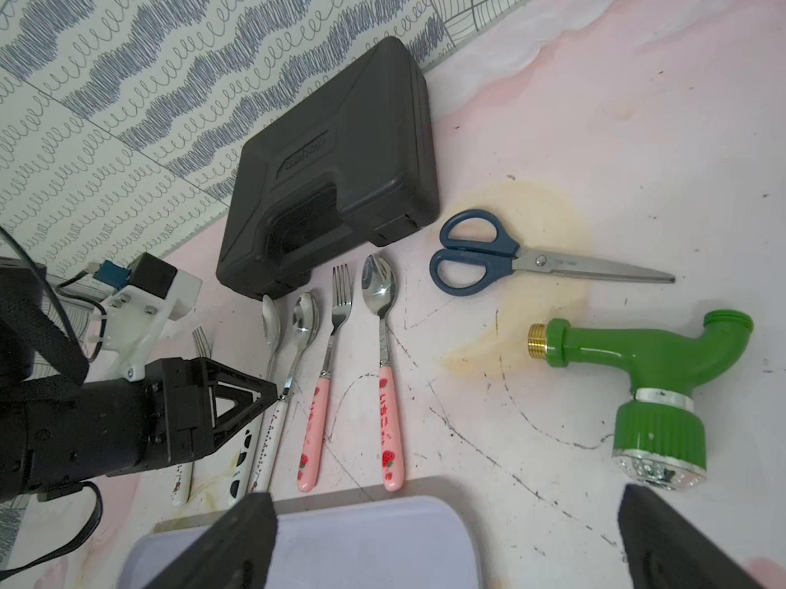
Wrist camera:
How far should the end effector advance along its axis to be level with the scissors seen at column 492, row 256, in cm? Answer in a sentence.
Measured along the approach axis, the fingertips are short of the scissors seen at column 492, row 256 by 19.9 cm.
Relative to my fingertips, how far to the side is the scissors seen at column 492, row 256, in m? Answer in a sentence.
The lateral offset of the scissors seen at column 492, row 256 from the gripper fingertips is 0.035 m to the right.
